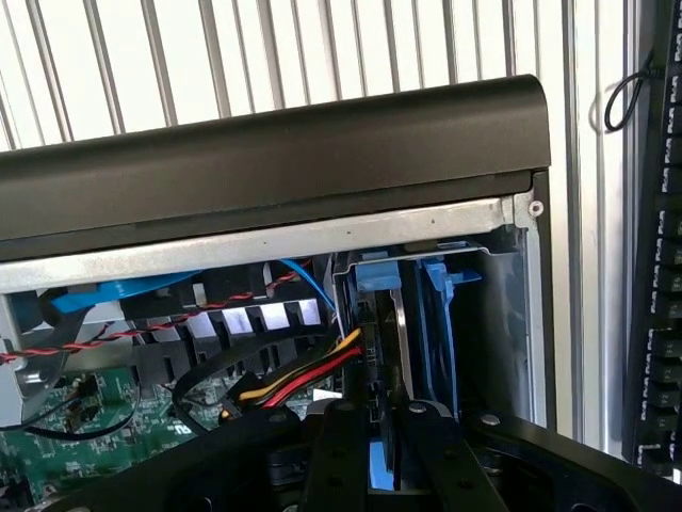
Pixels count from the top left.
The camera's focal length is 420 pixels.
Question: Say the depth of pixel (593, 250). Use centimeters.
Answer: 31.5 centimeters

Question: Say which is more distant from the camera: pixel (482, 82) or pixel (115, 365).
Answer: Pixel (115, 365)

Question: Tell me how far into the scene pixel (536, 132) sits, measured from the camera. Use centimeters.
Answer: 13.1 centimeters

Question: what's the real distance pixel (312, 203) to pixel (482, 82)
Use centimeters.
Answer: 6.8 centimeters

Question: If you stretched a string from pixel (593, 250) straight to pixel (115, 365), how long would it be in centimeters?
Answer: 38.1 centimeters

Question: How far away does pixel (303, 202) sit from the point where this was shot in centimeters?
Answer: 13.9 centimeters

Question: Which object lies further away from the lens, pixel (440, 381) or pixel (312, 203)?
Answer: Pixel (440, 381)

